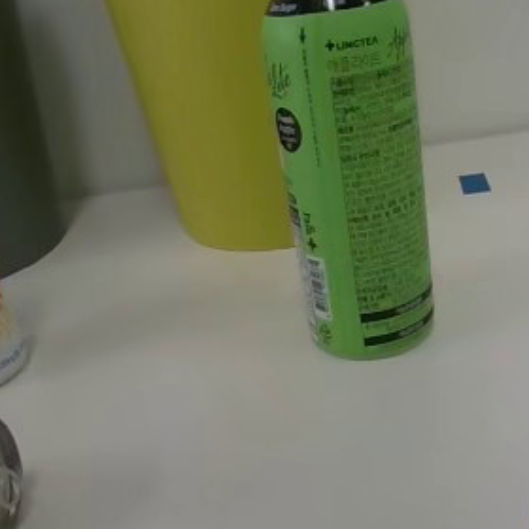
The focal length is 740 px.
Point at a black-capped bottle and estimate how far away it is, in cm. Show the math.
Position in the image: (350, 153)
Endpoints: (277, 129), (416, 109)
Apparent span = √((416 − 277)² + (129 − 109)²) = 140 px
True span ≈ 5.9 cm
Depth = focal length × true span / apparent span = 740 × 5.9 / 140 = 31.2 cm
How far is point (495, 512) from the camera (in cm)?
26.3
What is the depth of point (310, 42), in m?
0.290
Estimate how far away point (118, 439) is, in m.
0.342
